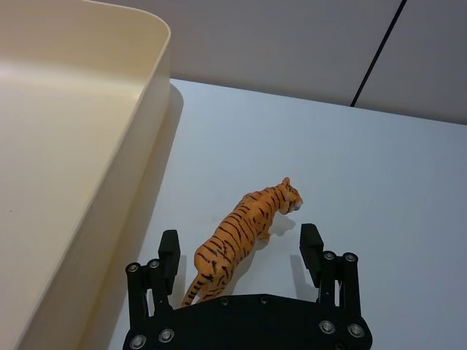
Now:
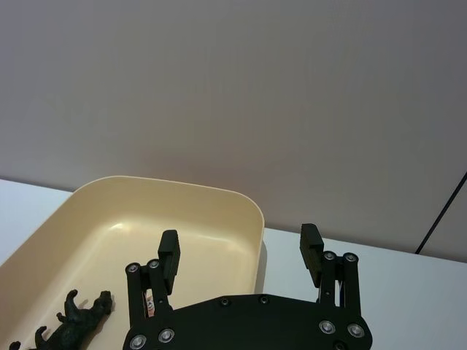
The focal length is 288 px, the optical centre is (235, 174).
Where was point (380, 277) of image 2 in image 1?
[312, 123]
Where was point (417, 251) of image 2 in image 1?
[352, 103]
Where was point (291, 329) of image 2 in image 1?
on the gripper
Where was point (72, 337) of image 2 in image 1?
out of view
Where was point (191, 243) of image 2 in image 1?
[88, 92]
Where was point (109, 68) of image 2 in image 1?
out of view
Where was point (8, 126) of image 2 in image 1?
out of view
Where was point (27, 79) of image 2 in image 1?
out of view
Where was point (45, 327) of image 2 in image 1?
out of view
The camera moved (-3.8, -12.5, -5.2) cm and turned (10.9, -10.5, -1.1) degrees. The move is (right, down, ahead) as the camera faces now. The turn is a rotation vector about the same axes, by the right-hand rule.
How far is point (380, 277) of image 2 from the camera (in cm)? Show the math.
Match in image 1: (312, 123)
Lens distortion: small
Corrected for the turn = (312, 123) rotated by (-10.9, 10.5, 1.1) degrees = (371, 179)
Parallax in y = 179 - 277 = -98 px
Pixels from centre = 179 - 174 = 5 px
Depth = (focal length * move down - pixels from centre * move ahead) / parallax = (288 * (-12.5) - 5 * (-5.2)) / (-98) = (-3600 - (-26)) / (-98) = -3574 / (-98) = 36.5 cm
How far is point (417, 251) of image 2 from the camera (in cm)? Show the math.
Match in image 1: (352, 103)
Lens distortion: small
Corrected for the turn = (352, 103) rotated by (-10.9, 10.5, 1.1) degrees = (416, 158)
Parallax in y = 158 - 251 = -93 px
Pixels from centre = 158 - 174 = -16 px
Depth = (focal length * move down - pixels from centre * move ahead) / parallax = (288 * (-12.5) - (-16) * (-5.2)) / (-93) = (-3600 - 83.2) / (-93) = -3683.2 / (-93) = 39.6 cm
